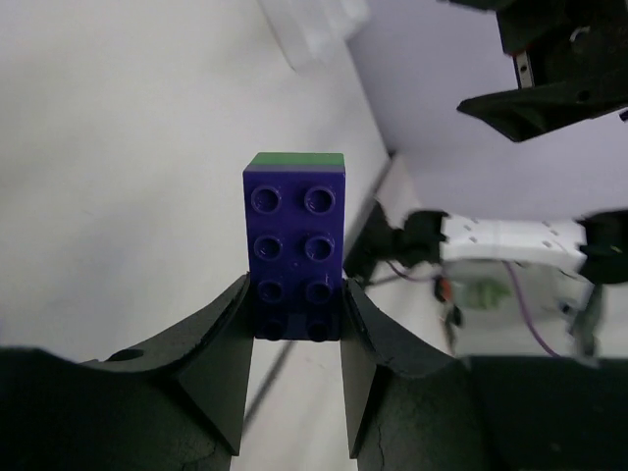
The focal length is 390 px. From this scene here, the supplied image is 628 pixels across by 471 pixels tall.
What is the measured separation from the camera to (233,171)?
1.507 ft

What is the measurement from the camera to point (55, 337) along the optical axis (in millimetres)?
290

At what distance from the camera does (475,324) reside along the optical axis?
1210 mm

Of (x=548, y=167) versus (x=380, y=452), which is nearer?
(x=380, y=452)

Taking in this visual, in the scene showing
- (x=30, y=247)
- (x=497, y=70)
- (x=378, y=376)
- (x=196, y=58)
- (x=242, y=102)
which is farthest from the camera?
(x=497, y=70)

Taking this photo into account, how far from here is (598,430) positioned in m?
0.03

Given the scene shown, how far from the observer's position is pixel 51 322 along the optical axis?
0.947 ft

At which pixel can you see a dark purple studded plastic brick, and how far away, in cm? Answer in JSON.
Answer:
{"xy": [295, 257], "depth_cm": 12.5}

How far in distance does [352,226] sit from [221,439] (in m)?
0.61

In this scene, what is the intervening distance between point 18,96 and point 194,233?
0.18m

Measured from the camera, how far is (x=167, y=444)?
6.1 cm

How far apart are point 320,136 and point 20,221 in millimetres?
442

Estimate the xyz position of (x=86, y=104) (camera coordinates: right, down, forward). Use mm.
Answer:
(-193, -114, 324)

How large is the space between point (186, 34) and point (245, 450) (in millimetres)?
467

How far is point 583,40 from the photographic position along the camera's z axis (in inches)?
11.10

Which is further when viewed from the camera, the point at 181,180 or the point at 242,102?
the point at 242,102

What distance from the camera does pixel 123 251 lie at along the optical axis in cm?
34.0

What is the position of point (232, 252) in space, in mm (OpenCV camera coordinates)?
(-94, 17, 447)
